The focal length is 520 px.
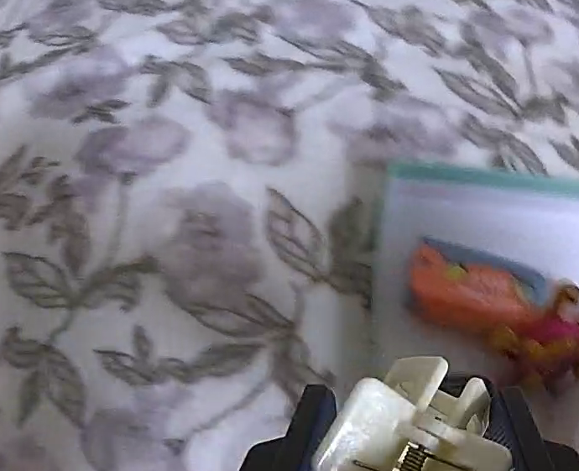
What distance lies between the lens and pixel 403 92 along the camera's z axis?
314 mm

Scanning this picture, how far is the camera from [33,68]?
0.332 m

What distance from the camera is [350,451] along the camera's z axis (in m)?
0.091

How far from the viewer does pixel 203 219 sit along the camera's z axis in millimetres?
274

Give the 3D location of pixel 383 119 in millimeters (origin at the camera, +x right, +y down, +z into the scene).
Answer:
(55, -70, 301)

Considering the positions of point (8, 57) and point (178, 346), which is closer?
point (178, 346)

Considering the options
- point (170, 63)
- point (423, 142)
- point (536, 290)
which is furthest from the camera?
point (170, 63)

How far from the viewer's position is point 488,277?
0.231 m

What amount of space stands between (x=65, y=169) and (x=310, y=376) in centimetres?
18.9

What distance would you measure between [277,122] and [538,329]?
7.36 inches

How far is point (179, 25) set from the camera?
0.328 metres

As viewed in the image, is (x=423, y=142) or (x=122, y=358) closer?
(x=122, y=358)

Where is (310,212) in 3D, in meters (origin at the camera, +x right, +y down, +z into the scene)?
(0.011, -0.012, 0.275)

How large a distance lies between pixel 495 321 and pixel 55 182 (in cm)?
25.6

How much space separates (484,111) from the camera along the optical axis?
0.309 meters

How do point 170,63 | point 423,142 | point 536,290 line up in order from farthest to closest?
point 170,63, point 423,142, point 536,290

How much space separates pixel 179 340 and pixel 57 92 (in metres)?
0.196

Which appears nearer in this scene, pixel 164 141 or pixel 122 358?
pixel 122 358

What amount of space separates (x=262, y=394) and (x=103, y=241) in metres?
0.119

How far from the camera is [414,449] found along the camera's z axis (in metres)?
0.092

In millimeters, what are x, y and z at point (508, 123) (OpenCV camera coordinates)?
(138, -74, 305)

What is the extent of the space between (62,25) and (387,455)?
0.389 metres

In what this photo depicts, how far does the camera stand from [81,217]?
0.907ft
